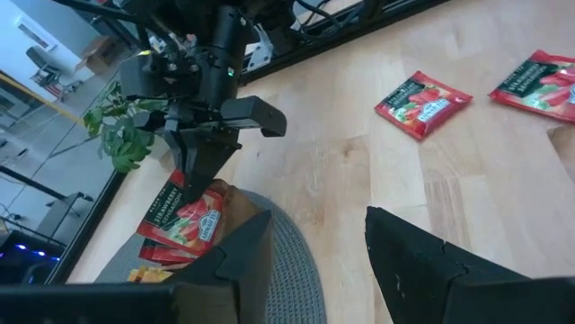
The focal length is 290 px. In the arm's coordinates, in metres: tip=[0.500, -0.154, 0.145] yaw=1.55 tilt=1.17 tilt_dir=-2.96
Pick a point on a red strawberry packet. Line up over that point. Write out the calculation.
Red strawberry packet: pixel (422, 103)
Going straight down, the gripper lands at: (396, 322)
Gap right in the picture ≈ 0.079 m
Gap up in the picture ≈ 0.190 m
Picture right, in the arm's axes = (cos(yaw), sin(yaw)) = (cos(1.55), sin(1.55)) = (0.021, 1.000)
Picture up, in the arm's axes = (-sin(yaw), cos(yaw)) = (-1.000, 0.021)
Move = gap right × picture right + gap up × picture up = 0.079 × (0.021, 1.000) + 0.190 × (-1.000, 0.021) = (-0.188, 0.083) m
Goal = tip + move = (0.500, -0.154) + (-0.188, 0.083) = (0.312, -0.071) m
Length of the move = √((-0.188)² + 0.083²) = 0.206 m
Lined up to begin with (within 0.02 m)? 0.206 ≥ 0.02, so no
